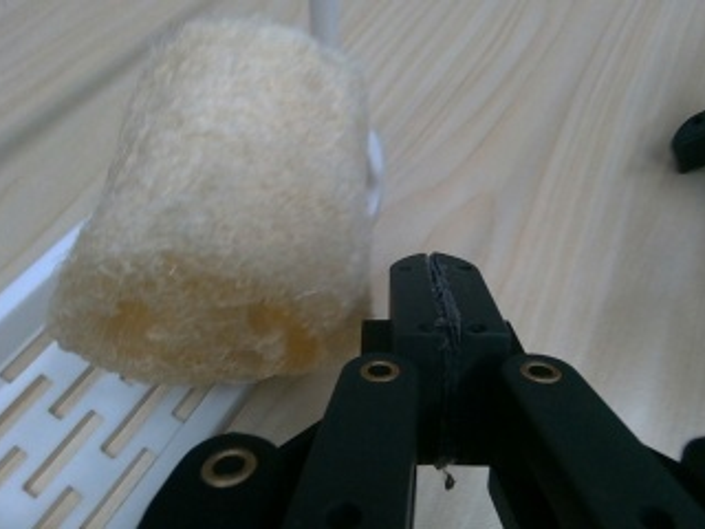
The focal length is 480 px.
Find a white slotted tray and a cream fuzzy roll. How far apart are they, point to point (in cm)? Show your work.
White slotted tray: pixel (56, 441), depth ~ 12.2 cm
Cream fuzzy roll: pixel (210, 294), depth ~ 9.0 cm
Offset in the image plane ~ 6.5 cm
Depth offset = 12.2 - 9.0 = 3.2 cm
Straight-line distance = sqrt(offset in the image plane**2 + depth offset**2) = sqrt(6.5**2 + 3.2**2) = 7.2 cm
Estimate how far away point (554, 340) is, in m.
0.152
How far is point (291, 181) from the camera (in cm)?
9.6
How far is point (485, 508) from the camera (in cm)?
12.7
